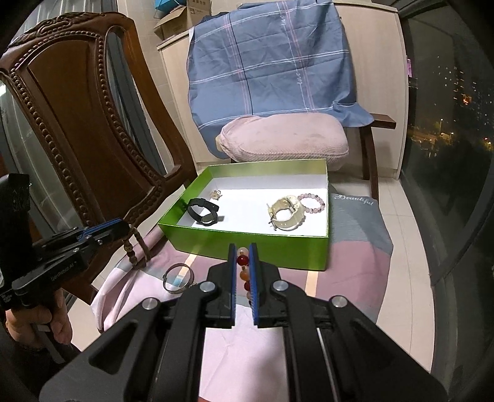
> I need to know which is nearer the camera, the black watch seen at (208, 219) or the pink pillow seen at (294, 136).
The black watch.
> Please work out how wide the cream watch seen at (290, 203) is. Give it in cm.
About 6.1 cm.
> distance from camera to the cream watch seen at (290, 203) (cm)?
About 32.8 cm.
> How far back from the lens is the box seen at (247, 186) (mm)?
About 445 mm.
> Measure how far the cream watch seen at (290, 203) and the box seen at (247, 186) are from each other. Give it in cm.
About 14.3 cm.
